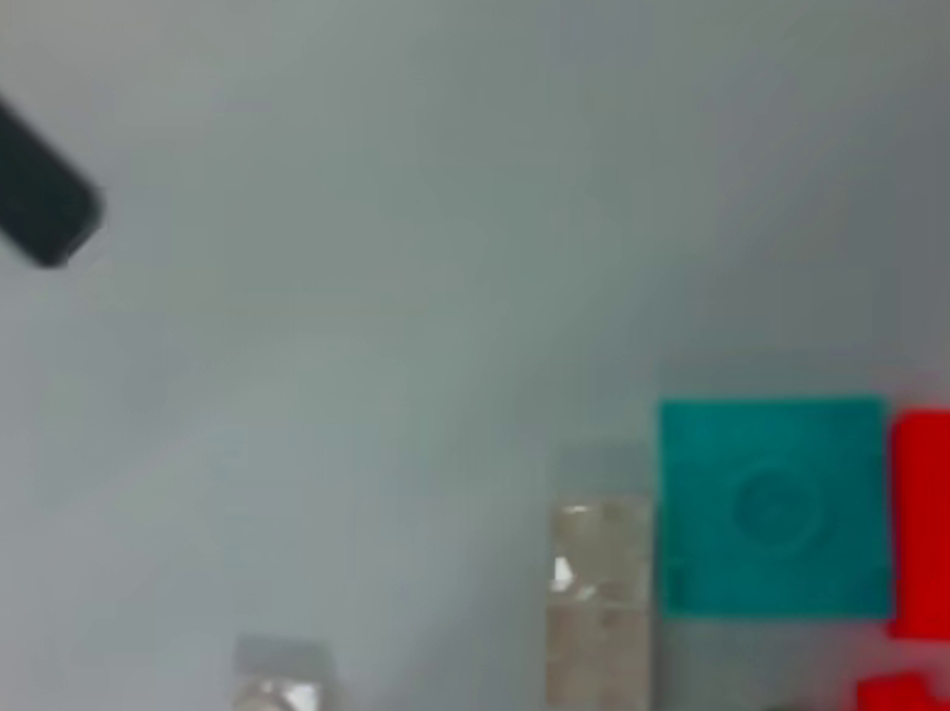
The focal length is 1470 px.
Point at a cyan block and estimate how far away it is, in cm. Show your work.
Pixel: (773, 483)
Edges: (663, 507), (890, 507)
Span in pixels = 890 − 663 = 227 px
Actual span ≈ 3.0 cm
Depth = focal length × actual span / span in pixels = 1470 × 3.0 / 227 = 19.4 cm
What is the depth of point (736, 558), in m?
0.205
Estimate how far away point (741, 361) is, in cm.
21.9
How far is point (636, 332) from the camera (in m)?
0.223
